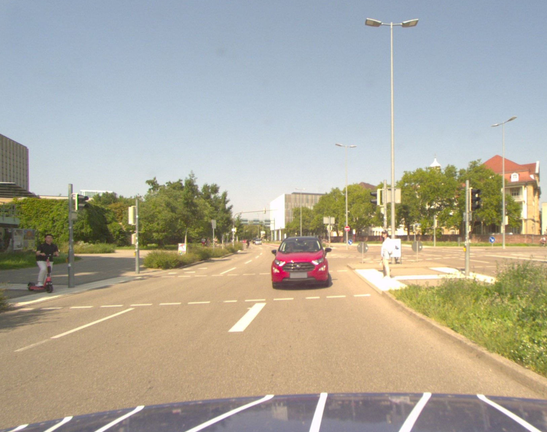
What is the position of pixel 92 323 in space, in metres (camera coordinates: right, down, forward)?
(-3.74, 2.32, 7.12)

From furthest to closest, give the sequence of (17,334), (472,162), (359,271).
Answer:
(472,162) > (359,271) > (17,334)

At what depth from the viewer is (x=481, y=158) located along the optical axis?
61.7m

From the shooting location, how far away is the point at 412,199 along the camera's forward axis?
59.1 m

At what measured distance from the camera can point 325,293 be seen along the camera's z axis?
878cm

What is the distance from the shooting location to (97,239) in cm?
4224

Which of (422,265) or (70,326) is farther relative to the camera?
(422,265)

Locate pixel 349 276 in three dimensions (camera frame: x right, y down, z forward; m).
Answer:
(3.15, 2.47, 11.90)

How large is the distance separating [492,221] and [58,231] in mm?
72163

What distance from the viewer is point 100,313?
26.5 ft

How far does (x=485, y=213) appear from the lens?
58056mm

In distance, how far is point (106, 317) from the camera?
24.9 ft

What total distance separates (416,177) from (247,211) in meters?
47.2

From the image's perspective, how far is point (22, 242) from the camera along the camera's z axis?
21.3 metres

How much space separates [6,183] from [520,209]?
3655 inches

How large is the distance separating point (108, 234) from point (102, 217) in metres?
2.92

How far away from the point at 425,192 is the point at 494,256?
174ft

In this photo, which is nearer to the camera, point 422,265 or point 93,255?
point 422,265

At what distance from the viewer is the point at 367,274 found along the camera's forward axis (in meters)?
12.2

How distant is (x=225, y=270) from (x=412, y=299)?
12.1 metres

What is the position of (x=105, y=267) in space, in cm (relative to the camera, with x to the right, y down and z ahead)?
(-920, 299, 1899)

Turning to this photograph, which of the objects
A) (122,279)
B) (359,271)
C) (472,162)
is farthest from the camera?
(472,162)

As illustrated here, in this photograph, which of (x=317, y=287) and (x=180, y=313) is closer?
(x=180, y=313)
